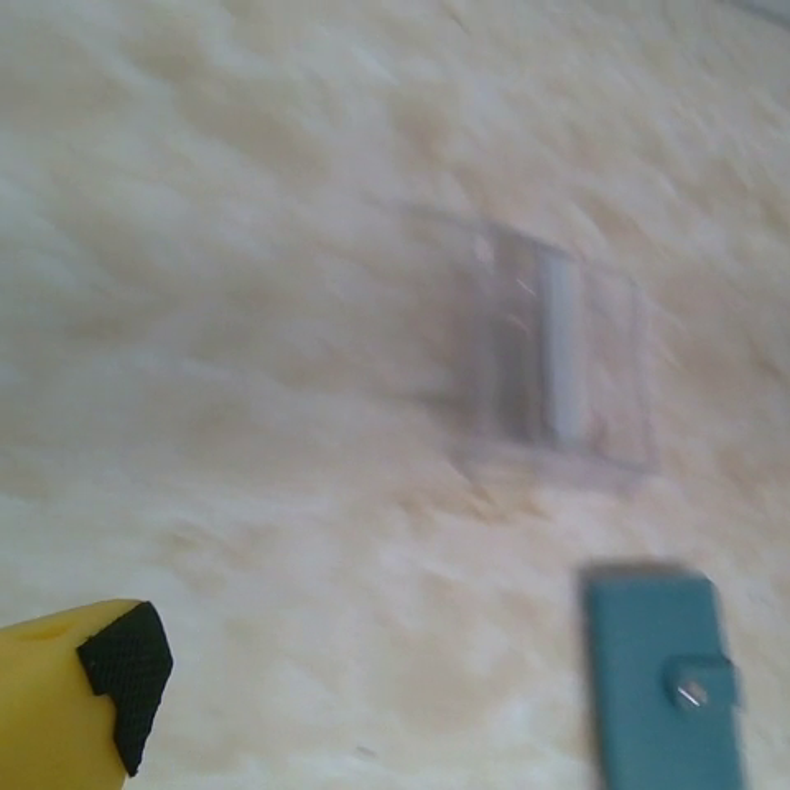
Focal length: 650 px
Estimate the straight-line distance from the gripper tips to the small snap at x=685, y=693. Answer in mm. A rough figure will do. Just the number.
254
